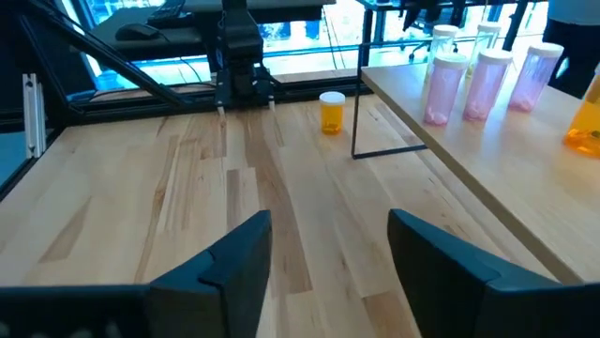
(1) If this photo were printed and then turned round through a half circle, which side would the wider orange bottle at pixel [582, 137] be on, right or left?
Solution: Left.
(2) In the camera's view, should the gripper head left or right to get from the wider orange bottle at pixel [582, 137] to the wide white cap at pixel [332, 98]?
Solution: Left.
